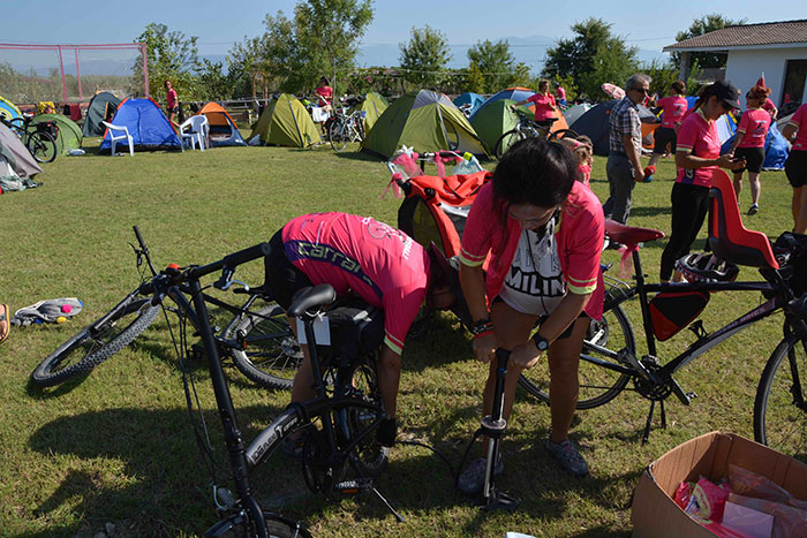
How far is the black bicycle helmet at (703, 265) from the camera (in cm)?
284.2
